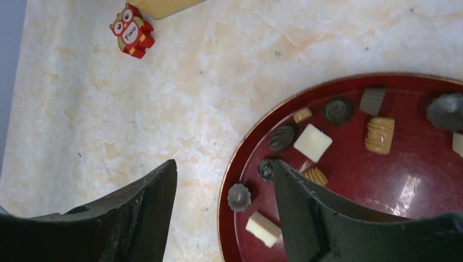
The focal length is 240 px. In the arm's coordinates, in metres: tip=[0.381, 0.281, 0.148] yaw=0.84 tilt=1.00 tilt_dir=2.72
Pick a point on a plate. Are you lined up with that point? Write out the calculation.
Plate: pixel (405, 183)
Going straight down, the gripper lands at: (275, 157)
Offset right in the image ~ 0.120 m
Offset up in the image ~ -0.021 m
Image right, in the arm's axes = (cos(yaw), sin(yaw)) = (cos(0.84), sin(0.84)) = (0.667, 0.745)
Image up, in the arm's axes = (-sin(yaw), cos(yaw)) = (-0.745, 0.667)
Move = offset right * image right + offset up * image up = 0.120 * (0.667, 0.745) + (-0.021) * (-0.745, 0.667) = (0.096, 0.075) m
New position = tip + move = (0.381, 0.281) + (0.096, 0.075) = (0.477, 0.356) m
Length of the move = sqrt(0.096**2 + 0.075**2) = 0.122 m
Lined up (within 0.02 m)? 0.122 >= 0.02, so no
